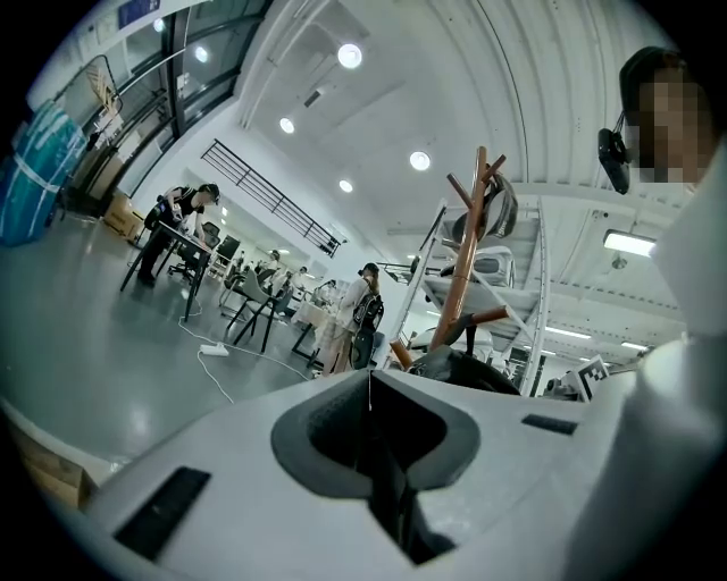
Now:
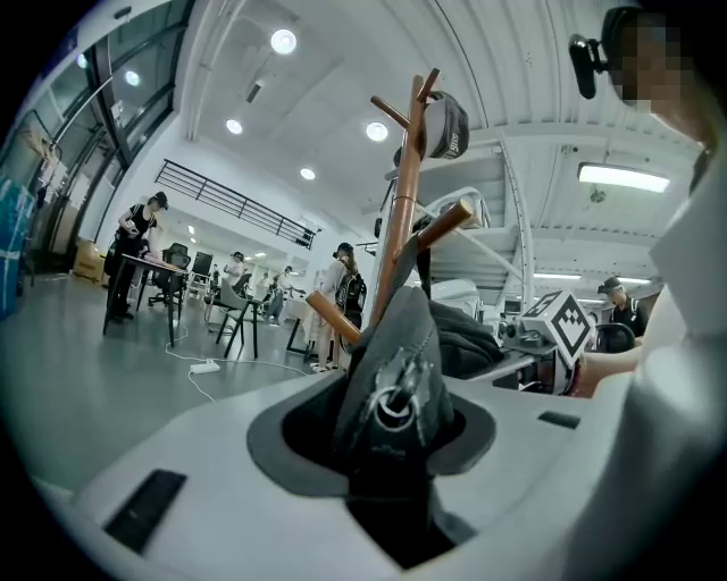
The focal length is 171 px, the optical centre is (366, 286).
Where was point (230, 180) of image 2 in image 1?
[271, 175]
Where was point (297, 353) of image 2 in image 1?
[301, 356]
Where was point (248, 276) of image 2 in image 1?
[272, 271]
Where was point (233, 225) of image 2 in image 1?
[265, 218]
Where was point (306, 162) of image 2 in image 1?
[346, 175]
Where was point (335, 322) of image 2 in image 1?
[406, 363]
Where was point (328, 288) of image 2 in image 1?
[348, 303]
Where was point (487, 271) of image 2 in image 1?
[502, 322]
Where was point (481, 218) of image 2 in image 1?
[508, 278]
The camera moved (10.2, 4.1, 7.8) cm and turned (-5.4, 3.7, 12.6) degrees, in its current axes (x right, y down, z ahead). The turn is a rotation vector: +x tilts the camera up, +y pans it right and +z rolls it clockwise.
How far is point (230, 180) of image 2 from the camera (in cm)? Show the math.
In image 1: (271, 175)
Lens distortion: too large to triangulate
Depth: about 390.1 cm
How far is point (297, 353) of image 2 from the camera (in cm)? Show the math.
In image 1: (301, 356)
Lens distortion: small
Without the rotation = (301, 356) rotated by (5.4, -3.7, -12.6) degrees = (306, 353)
Disparity in x = 306 - 297 = 9 px, too small to triangulate
Depth: about 221.9 cm
